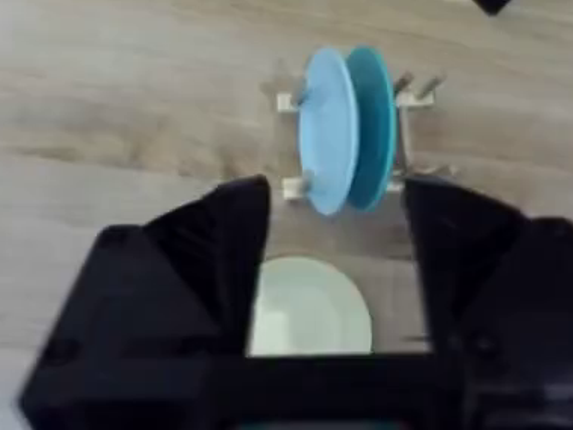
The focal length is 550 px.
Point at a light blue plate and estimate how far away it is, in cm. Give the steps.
Pixel: (328, 106)
Endpoints: (328, 49), (328, 214)
Size in the image = 214 - 49 = 165 px
Physical size ≈ 10.9 cm
Depth = focal length * physical size / size in the image = 550 * 10.9 / 165 = 36.3 cm
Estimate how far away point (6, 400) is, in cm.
37.6
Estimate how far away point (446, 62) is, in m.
0.472
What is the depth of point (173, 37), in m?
0.438
